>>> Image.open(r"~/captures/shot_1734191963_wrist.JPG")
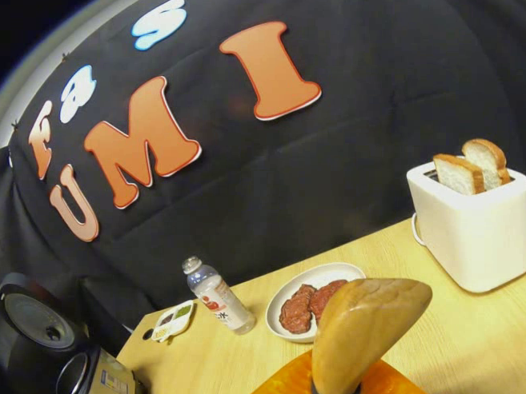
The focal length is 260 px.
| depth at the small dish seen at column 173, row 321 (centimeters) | 61.6 |
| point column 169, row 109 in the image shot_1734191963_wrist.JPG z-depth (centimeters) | 60.7 |
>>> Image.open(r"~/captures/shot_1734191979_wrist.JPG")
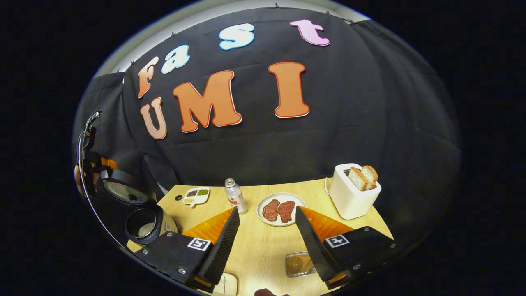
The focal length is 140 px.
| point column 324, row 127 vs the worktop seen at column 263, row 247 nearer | worktop seen at column 263, row 247 |
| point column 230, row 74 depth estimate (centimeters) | 49.5 |
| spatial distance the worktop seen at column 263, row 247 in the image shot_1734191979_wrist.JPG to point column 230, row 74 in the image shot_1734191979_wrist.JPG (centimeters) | 79.1 |
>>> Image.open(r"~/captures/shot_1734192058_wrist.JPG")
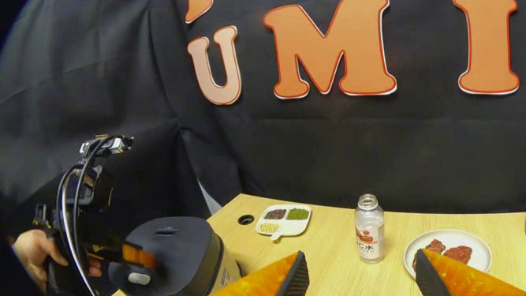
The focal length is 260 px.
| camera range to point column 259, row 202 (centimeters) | 89.5 |
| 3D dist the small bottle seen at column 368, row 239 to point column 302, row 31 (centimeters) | 59.8 |
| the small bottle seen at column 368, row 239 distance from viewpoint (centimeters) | 44.5 |
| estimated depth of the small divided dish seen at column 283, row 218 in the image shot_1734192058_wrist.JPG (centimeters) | 72.9 |
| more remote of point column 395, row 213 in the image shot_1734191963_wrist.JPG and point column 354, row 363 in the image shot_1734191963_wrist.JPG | point column 395, row 213 in the image shot_1734191963_wrist.JPG |
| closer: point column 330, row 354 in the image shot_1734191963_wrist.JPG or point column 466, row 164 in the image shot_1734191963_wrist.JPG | point column 330, row 354 in the image shot_1734191963_wrist.JPG |
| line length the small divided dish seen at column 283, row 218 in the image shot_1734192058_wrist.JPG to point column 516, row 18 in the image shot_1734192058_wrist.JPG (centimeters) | 88.6 |
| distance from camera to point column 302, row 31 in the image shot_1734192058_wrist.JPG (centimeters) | 61.1 |
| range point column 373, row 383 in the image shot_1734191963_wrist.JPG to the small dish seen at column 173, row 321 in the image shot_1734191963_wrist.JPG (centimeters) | 68.8 |
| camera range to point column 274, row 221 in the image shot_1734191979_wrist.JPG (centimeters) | 43.9 |
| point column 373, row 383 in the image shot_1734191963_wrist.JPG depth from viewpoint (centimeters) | 7.5 |
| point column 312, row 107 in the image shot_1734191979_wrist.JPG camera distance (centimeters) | 54.8 |
